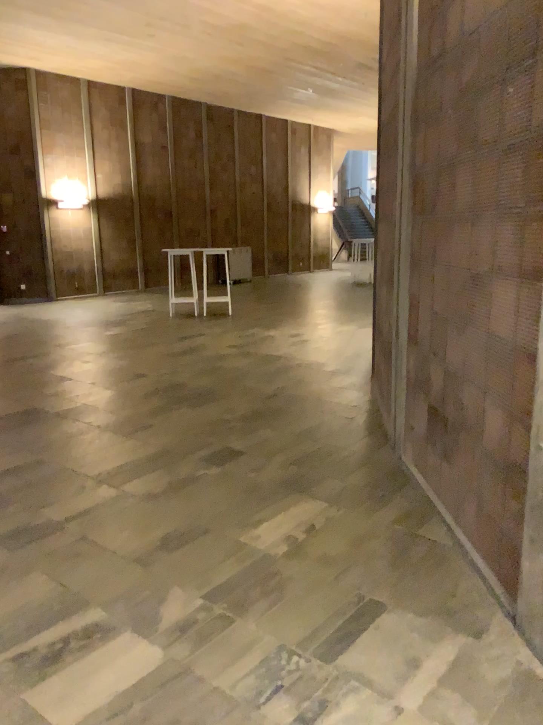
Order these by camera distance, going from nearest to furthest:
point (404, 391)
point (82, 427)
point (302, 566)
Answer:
point (302, 566), point (404, 391), point (82, 427)

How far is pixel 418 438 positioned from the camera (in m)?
3.55

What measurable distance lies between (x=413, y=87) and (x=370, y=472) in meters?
2.31

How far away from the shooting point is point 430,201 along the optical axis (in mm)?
3238

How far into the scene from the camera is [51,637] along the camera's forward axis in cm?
229

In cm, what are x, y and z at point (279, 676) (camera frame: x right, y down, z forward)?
(3, 109, 207)

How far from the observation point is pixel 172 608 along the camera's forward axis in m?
2.45

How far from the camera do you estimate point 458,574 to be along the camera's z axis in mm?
2631

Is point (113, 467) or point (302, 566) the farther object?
point (113, 467)

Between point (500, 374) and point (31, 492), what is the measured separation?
2713 millimetres

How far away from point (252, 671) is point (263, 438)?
2.29 meters

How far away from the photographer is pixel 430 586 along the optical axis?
8.39ft

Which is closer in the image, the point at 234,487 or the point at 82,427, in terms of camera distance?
the point at 234,487

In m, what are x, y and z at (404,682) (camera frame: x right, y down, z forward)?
(0.45, 1.09, 2.03)

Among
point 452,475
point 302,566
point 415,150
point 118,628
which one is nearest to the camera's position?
point 118,628

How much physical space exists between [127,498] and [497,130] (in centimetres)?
265

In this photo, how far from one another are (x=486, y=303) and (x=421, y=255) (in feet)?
3.26

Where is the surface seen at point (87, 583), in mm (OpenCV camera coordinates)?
(-814, 980, 2633)

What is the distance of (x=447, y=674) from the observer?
206 centimetres

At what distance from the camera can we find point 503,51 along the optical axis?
7.46 feet

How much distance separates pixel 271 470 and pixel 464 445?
1.37 metres

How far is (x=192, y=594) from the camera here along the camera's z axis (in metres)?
2.54

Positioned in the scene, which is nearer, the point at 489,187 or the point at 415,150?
the point at 489,187
